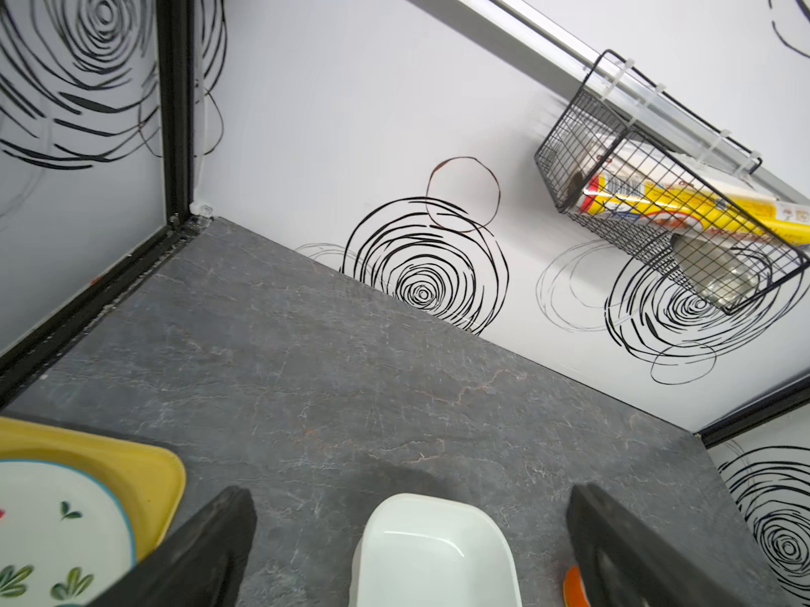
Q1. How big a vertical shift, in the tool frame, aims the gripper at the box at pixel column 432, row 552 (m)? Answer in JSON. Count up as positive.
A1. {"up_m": -0.308}

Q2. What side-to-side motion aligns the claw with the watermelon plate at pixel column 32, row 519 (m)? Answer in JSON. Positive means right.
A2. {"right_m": -0.292}

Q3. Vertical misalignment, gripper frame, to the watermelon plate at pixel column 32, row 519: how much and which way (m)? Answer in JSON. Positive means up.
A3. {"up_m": -0.168}

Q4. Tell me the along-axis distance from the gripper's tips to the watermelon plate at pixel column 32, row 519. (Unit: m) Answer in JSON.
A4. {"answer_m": 0.102}

